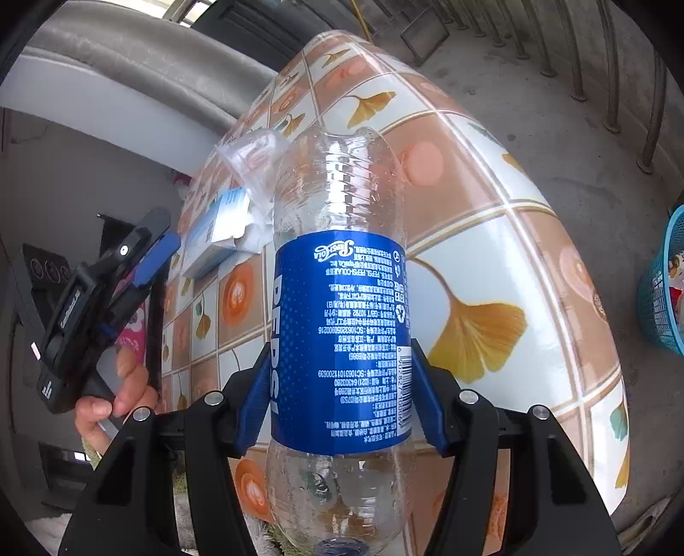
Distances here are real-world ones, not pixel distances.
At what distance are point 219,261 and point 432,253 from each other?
0.265 meters

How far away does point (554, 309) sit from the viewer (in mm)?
84

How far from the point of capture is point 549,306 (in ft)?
0.280

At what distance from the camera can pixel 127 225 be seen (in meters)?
1.765

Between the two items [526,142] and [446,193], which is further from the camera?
[526,142]

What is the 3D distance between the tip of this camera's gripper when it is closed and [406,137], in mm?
144

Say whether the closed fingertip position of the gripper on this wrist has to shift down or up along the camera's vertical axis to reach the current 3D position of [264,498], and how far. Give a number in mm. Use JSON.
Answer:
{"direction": "down", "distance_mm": 146}

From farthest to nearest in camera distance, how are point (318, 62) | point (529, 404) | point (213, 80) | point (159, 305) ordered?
point (159, 305), point (213, 80), point (318, 62), point (529, 404)

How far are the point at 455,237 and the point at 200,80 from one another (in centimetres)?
102.5

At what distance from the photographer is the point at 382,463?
72 millimetres

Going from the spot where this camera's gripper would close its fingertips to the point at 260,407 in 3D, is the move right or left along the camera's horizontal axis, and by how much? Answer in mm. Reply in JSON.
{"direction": "left", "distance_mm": 29}

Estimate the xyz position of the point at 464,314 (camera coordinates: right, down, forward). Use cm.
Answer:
(5.5, 1.4, 10.6)

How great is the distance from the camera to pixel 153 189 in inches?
62.11

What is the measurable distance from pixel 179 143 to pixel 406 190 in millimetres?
1112

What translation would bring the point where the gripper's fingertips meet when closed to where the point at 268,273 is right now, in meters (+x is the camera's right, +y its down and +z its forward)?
(-0.064, -0.044, 0.094)

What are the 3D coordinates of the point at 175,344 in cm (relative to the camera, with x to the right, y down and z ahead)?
(-27.6, 10.4, 37.0)

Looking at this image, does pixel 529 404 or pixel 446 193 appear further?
pixel 446 193

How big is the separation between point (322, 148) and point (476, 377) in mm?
120

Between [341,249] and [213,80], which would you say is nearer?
[341,249]

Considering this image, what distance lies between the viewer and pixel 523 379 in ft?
0.269

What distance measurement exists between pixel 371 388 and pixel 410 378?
2.0 centimetres

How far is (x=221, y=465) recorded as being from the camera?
4.6 centimetres

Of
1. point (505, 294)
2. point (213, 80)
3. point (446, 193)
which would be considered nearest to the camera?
point (505, 294)

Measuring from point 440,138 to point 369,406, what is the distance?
0.156 meters

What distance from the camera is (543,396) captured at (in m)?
0.074

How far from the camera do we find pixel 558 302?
0.084 meters

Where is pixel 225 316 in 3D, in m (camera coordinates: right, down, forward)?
(-0.124, 0.037, 0.263)
